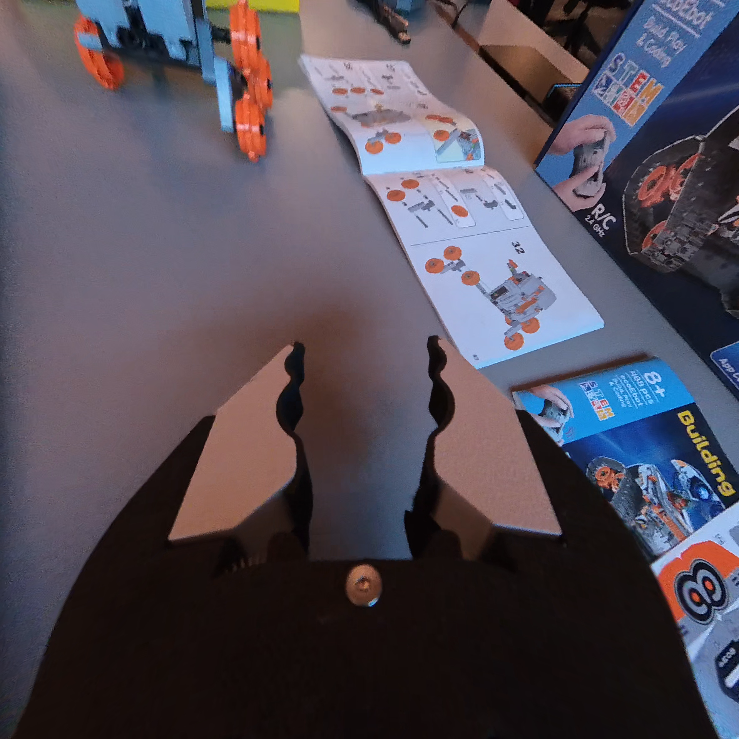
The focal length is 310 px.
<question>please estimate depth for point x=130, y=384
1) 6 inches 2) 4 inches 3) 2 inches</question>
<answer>1)</answer>
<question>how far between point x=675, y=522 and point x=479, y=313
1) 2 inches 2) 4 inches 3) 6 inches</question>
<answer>3)</answer>
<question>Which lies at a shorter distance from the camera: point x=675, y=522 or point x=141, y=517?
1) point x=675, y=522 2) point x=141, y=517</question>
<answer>2)</answer>
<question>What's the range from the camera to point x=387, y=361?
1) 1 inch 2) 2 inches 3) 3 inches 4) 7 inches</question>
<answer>4)</answer>
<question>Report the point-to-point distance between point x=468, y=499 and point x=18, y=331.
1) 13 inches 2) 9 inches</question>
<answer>2)</answer>
